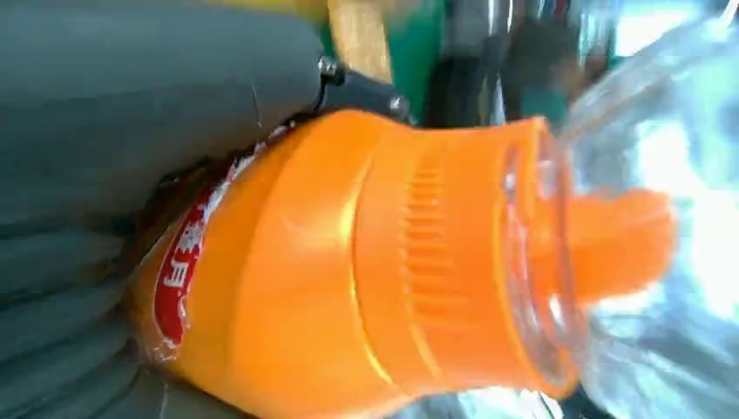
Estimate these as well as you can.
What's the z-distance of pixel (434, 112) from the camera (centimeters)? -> 81.1 centimeters.
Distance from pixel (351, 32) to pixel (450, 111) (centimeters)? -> 40.4 centimeters.
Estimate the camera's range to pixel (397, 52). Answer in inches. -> 25.5 inches.
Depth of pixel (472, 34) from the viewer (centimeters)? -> 76.1 centimeters.
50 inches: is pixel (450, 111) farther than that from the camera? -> No.
